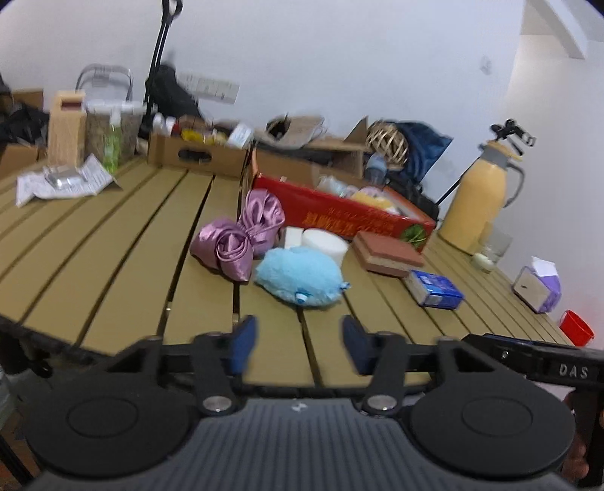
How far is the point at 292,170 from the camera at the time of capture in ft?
1.956

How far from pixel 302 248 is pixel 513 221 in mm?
2115

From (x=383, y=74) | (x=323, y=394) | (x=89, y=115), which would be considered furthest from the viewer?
(x=383, y=74)

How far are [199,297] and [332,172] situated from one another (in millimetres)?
464

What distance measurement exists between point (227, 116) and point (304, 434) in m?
1.186

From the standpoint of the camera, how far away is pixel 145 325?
0.609 ft

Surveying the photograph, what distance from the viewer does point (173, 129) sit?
0.529 m

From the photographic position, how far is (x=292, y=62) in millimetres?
964

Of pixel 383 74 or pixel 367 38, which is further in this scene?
pixel 383 74

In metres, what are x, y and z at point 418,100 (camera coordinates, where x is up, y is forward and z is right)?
(0.720, 1.116, 0.561)

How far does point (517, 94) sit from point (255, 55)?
4.819 ft

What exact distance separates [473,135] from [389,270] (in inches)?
53.67

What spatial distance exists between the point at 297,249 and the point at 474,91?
1.505 metres

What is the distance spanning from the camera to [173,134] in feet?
1.740

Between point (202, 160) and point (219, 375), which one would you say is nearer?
point (219, 375)

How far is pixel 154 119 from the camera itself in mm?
423

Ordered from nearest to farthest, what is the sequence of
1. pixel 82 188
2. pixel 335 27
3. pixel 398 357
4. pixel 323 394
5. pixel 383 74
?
pixel 398 357 → pixel 323 394 → pixel 82 188 → pixel 335 27 → pixel 383 74

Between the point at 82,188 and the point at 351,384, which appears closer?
the point at 351,384

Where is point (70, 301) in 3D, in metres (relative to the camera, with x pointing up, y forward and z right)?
(-0.040, 0.170, -0.187)

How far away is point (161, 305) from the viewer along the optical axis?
210 mm

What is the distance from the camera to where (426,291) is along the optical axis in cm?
33.0

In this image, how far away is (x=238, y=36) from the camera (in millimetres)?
865

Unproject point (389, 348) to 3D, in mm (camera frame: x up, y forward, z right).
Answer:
(-34, 91, 31)
